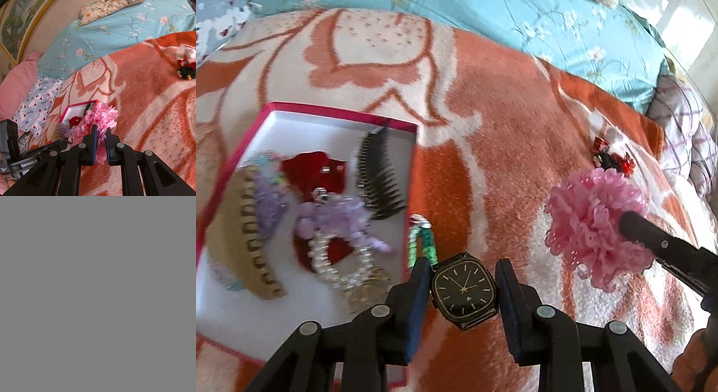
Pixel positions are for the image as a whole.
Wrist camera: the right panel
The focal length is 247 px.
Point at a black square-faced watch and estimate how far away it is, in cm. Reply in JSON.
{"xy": [465, 290], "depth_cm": 10.8}
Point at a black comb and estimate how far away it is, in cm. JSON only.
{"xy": [379, 176], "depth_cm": 24.2}
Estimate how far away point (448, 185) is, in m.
0.308
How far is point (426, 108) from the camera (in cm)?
37.5
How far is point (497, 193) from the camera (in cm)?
30.9
